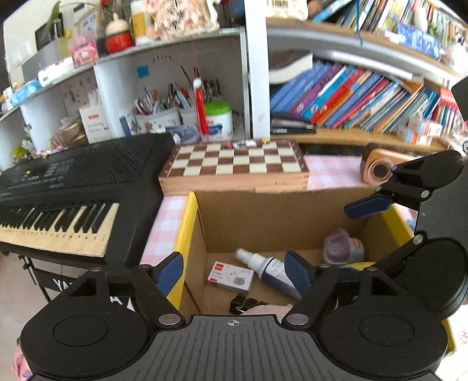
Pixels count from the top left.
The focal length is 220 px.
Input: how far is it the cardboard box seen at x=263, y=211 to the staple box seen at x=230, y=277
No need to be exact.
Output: about 94 millimeters
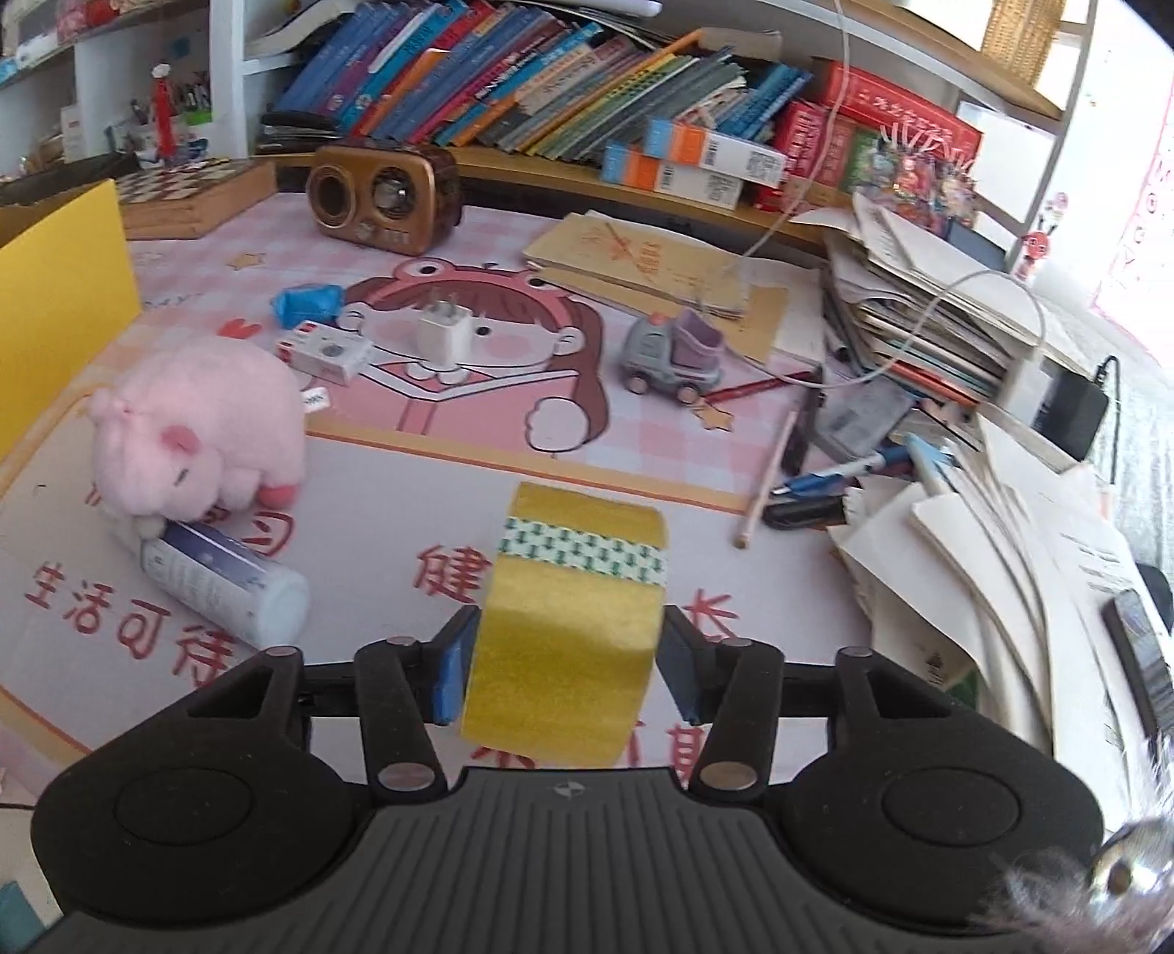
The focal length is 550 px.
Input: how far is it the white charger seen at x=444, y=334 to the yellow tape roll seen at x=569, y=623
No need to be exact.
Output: about 229 millimeters
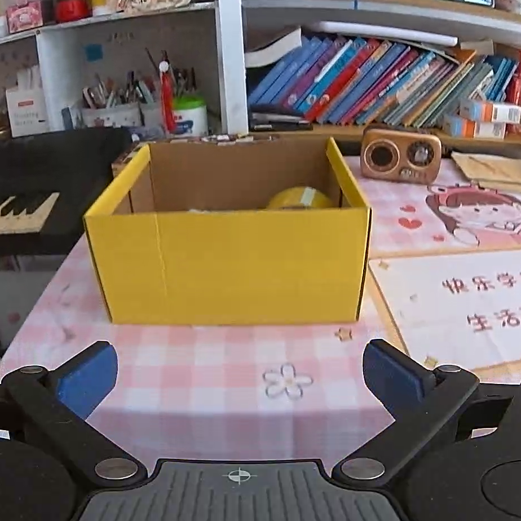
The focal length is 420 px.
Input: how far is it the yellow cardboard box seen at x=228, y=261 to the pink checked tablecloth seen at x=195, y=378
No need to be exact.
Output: about 101 millimeters
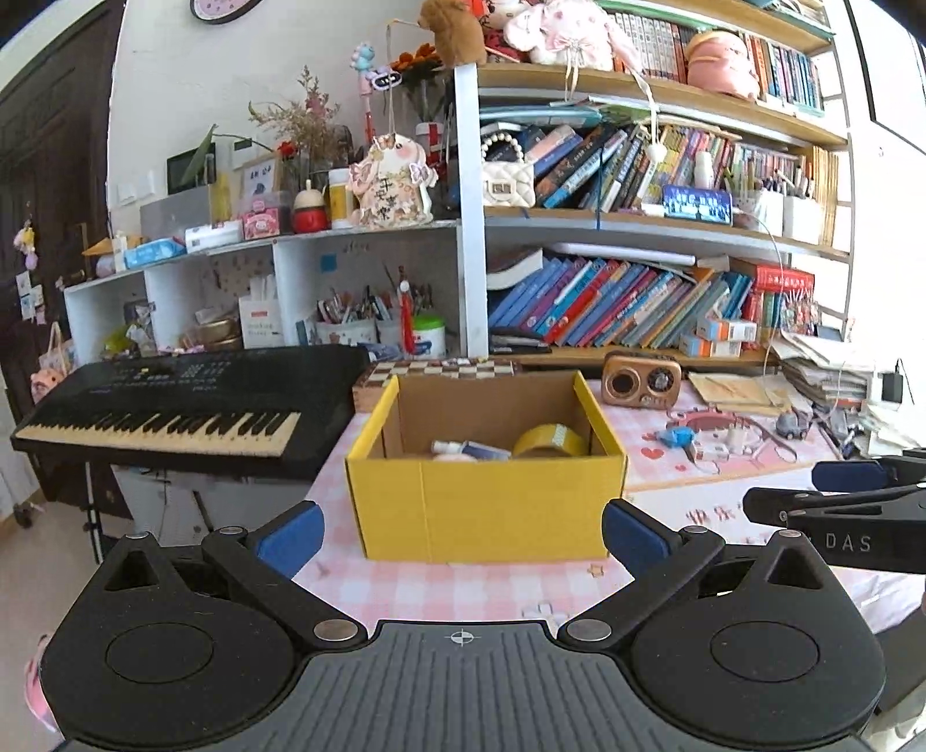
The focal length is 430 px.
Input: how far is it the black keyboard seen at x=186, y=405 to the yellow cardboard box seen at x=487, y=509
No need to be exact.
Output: about 631 millimeters
